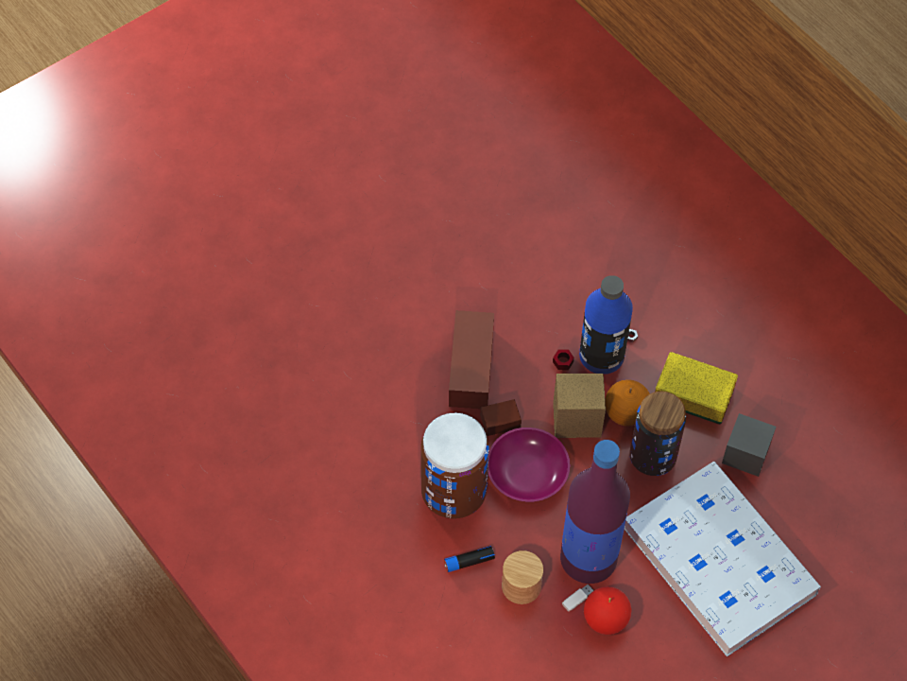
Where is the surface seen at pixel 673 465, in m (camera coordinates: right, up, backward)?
(0.298, -0.170, -2.555)

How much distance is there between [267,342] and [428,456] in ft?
1.214

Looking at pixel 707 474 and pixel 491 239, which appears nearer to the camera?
pixel 707 474

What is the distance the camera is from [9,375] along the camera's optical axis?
3447 mm

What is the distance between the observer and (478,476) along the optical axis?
8.008 feet

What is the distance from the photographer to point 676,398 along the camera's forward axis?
247.5 cm

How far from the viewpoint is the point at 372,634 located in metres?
2.439

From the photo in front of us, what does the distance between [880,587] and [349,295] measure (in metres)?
0.841

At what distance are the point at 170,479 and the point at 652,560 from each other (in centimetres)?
65.6

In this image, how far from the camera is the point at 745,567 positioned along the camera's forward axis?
8.079 ft

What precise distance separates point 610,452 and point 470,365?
402 millimetres

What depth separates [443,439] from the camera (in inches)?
95.37

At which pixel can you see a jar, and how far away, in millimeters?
(658,433), 2459 millimeters

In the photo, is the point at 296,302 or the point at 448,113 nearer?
the point at 296,302

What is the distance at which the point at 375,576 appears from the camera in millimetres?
2481

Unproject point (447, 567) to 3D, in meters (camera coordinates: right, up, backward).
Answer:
(-0.008, -0.298, -2.473)

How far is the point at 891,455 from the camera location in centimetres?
258.2
